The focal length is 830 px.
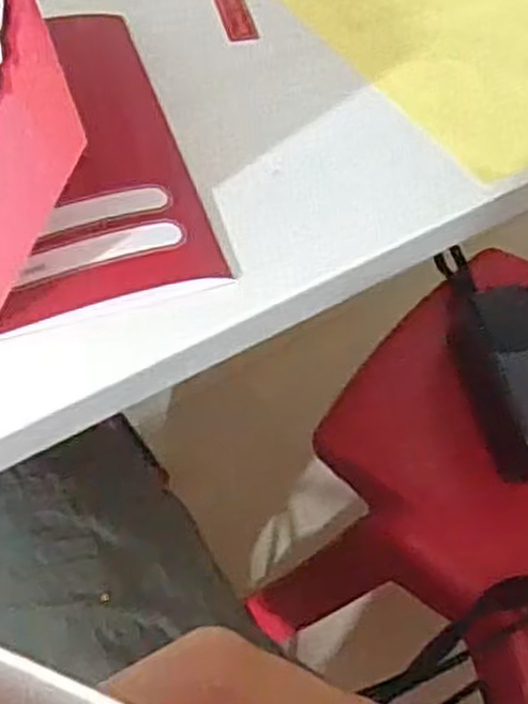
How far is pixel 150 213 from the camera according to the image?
30.9cm

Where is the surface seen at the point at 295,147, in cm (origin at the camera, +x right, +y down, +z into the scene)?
(1.3, -8.5, 34.1)

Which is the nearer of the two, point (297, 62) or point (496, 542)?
point (297, 62)

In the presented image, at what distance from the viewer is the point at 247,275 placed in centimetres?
30.1

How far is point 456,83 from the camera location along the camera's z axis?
372 millimetres

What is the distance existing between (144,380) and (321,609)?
40.8 cm

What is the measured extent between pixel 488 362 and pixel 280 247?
12.22 inches

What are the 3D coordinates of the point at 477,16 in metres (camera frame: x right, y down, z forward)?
(0.106, -0.168, 0.402)

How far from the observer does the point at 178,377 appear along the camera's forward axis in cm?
28.9

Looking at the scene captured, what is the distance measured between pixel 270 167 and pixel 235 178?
0.052 ft

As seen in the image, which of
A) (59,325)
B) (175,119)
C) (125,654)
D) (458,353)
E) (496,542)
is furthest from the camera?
(458,353)

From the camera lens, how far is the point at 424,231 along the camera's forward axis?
31.9 centimetres

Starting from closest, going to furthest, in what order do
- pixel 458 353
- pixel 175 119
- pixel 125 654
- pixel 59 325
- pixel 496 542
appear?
pixel 59 325 < pixel 125 654 < pixel 175 119 < pixel 496 542 < pixel 458 353

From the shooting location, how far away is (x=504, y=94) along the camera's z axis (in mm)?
366

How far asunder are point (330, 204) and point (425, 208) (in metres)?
0.038

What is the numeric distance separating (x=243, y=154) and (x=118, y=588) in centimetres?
17.8

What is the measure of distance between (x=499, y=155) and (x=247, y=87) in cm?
11.4

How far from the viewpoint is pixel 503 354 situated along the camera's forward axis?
574 mm

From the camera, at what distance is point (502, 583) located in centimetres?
49.3

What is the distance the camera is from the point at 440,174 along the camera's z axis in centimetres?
33.5

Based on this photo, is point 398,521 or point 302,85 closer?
point 302,85

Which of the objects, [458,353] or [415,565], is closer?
[415,565]

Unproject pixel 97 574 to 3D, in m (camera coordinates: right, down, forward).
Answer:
(-0.063, 0.085, 0.325)
